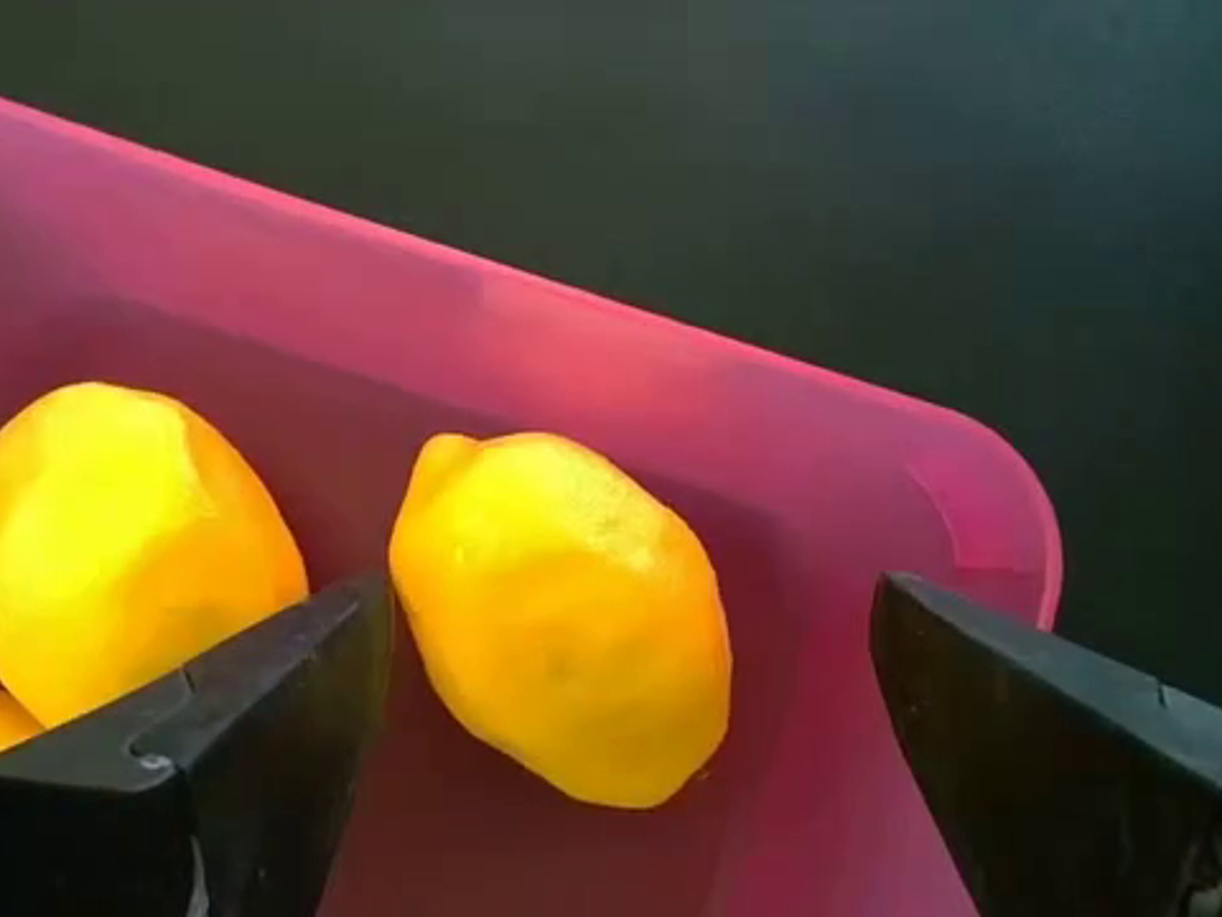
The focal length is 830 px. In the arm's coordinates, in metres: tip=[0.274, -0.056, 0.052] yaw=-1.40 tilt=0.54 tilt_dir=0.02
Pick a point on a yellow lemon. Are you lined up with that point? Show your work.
Yellow lemon: pixel (563, 648)
Going straight down, the gripper lands at: (592, 612)
Offset right in the image ≈ -0.004 m
Offset up in the image ≈ -0.005 m
Image right, in the arm's axes = (cos(yaw), sin(yaw)) = (cos(-1.40), sin(-1.40)) = (0.170, -0.985)
Image up, in the arm's axes = (-sin(yaw), cos(yaw)) = (0.985, 0.170)
Move = offset right · image right + offset up · image up = -0.004 · (0.170, -0.985) + (-0.005) · (0.985, 0.170) = (-0.006, 0.003) m
Goal = tip + move = (0.274, -0.056) + (-0.006, 0.003) = (0.268, -0.053) m
Distance to move = √((-0.006)² + 0.003²) = 0.007 m
Lined up (within 0.02 m)? 0.007 < 0.02, so yes
